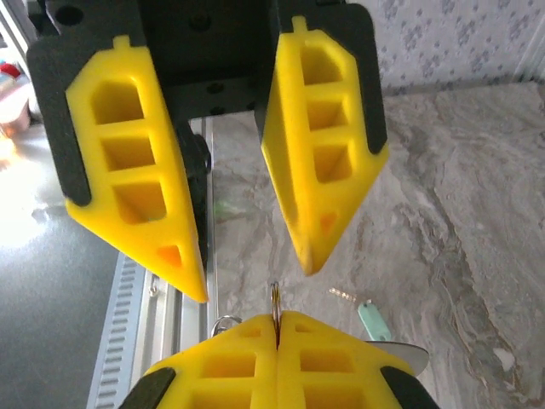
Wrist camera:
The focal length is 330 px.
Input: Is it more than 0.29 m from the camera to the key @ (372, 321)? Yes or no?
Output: yes
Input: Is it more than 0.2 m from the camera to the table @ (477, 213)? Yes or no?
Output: yes
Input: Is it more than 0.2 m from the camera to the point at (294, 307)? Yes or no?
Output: yes
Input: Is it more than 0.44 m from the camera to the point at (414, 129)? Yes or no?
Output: yes
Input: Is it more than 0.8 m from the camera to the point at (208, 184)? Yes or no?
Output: no
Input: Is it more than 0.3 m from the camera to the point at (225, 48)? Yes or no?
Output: no
